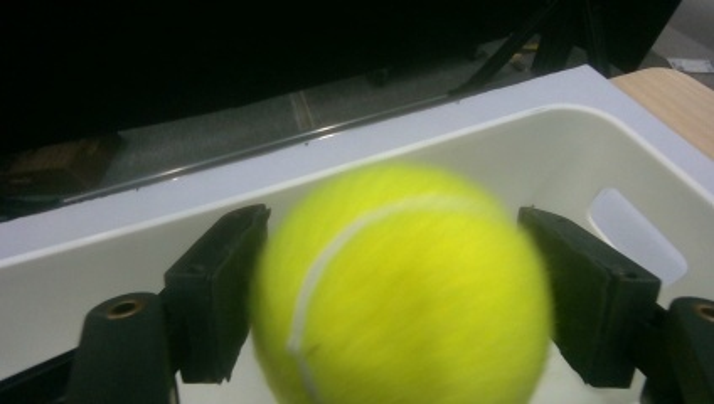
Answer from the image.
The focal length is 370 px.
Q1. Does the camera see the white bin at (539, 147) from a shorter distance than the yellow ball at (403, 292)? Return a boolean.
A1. false

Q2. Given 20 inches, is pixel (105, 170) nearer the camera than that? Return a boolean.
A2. false

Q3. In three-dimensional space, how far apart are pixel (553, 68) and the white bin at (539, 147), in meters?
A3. 1.360 meters

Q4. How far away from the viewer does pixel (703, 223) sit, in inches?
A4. 4.6 inches

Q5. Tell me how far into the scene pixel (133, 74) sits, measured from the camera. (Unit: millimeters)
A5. 974 millimeters

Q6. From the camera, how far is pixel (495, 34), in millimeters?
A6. 1199 millimeters

